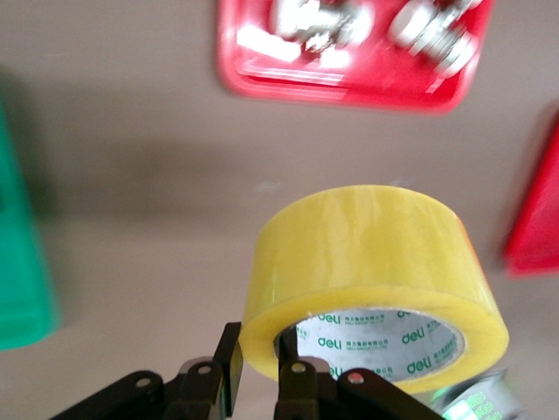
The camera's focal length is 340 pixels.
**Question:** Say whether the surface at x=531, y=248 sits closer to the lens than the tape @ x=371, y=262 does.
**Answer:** nope

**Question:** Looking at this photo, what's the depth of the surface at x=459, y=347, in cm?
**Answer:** 13.2 centimeters

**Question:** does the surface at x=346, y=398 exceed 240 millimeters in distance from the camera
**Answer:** nope

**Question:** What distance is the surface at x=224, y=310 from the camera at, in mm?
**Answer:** 524 millimeters

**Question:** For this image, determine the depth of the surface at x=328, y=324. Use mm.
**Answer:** 188 millimeters

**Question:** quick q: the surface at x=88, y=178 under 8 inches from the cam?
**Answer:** nope

